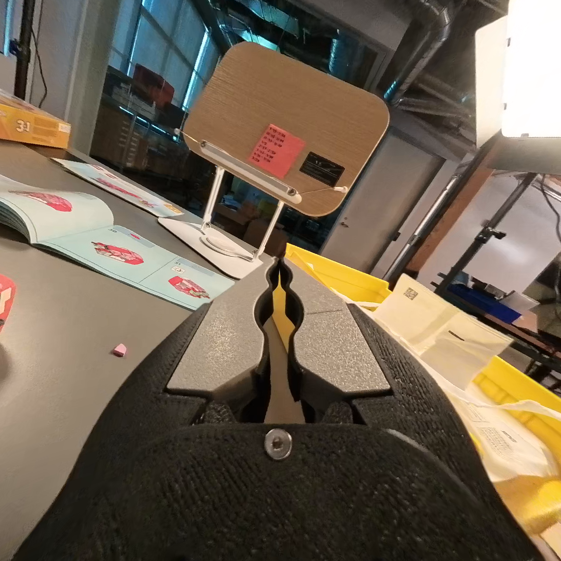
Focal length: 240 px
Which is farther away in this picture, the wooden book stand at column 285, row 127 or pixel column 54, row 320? wooden book stand at column 285, row 127
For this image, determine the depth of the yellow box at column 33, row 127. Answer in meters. 0.480
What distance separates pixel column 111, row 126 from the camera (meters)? 3.094
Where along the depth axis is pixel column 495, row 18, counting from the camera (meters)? 2.108
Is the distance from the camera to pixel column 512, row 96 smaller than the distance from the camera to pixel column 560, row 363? yes
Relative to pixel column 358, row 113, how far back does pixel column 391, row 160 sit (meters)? 3.265
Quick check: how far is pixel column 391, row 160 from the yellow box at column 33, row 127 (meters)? 4.205
